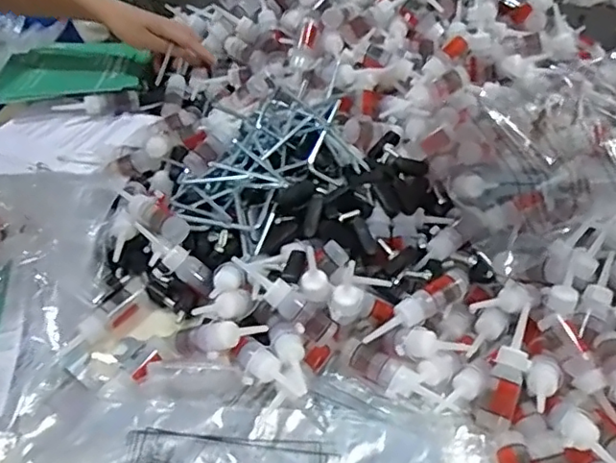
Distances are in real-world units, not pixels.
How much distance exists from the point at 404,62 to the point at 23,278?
488 mm

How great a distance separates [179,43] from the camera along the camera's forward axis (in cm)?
79.4

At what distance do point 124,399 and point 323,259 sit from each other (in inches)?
8.51

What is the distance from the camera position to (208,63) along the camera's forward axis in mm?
825

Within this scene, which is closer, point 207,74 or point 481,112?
point 481,112

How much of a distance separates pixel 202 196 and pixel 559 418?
0.404m

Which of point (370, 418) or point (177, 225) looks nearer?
point (370, 418)

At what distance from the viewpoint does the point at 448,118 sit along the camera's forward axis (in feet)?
2.118

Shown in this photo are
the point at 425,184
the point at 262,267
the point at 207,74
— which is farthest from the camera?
the point at 207,74

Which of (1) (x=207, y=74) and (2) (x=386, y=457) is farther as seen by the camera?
(1) (x=207, y=74)

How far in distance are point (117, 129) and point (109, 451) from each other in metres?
0.462

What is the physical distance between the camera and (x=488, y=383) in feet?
1.591

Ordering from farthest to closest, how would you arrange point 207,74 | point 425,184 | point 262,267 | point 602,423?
1. point 207,74
2. point 425,184
3. point 262,267
4. point 602,423

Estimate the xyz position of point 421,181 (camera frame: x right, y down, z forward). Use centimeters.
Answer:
(12.6, -5.6, 63.1)

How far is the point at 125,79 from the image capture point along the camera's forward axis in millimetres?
816

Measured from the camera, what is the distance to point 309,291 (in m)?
0.511

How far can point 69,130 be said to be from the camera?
78.5 cm

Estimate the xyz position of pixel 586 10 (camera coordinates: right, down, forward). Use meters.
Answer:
(0.401, -0.318, 0.819)

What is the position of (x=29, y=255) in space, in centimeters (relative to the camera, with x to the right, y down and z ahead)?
(-26.1, 2.2, 53.3)

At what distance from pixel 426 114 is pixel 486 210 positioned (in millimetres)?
135

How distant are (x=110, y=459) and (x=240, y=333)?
14.4 cm

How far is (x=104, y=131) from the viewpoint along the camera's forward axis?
0.779m

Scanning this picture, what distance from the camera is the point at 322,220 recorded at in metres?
0.568
